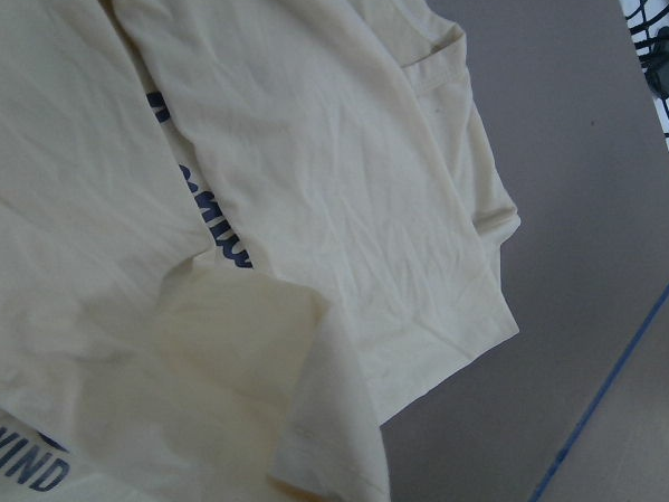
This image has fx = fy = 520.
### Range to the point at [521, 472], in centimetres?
42 centimetres.

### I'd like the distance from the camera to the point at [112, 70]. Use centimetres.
22 centimetres.

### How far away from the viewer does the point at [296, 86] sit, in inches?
10 inches.

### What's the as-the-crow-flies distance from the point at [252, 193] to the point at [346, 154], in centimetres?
6 centimetres.

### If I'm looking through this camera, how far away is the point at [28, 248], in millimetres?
211 millimetres.

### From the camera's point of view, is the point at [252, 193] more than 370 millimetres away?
No.

